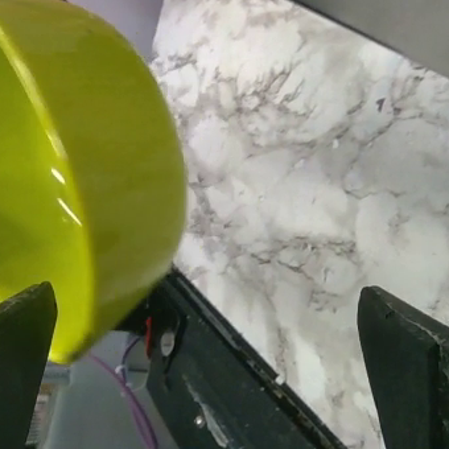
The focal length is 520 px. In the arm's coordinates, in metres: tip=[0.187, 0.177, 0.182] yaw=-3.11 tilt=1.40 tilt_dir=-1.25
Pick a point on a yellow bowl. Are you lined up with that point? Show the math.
Yellow bowl: at (31, 181)
Spot straight below the gripper: (204, 296)
Error right in the picture ≈ -0.062 m
Error up in the picture ≈ 0.054 m
Picture right, in the arm's axes = (cos(yaw), sin(yaw)) = (cos(-3.11), sin(-3.11)) = (-1.000, -0.032)
Picture up, in the arm's axes = (-sin(yaw), cos(yaw)) = (0.032, -1.000)
Move = error right × picture right + error up × picture up = -0.062 × (-1.000, -0.032) + 0.054 × (0.032, -1.000) = (0.064, -0.052) m
Target = tip + move = (0.187, 0.177) + (0.064, -0.052) = (0.251, 0.125) m
Distance to move = √(0.064² + (-0.052)²) = 0.082 m
Lined up (within 0.02 m)? 0.082 ≥ 0.02, so no
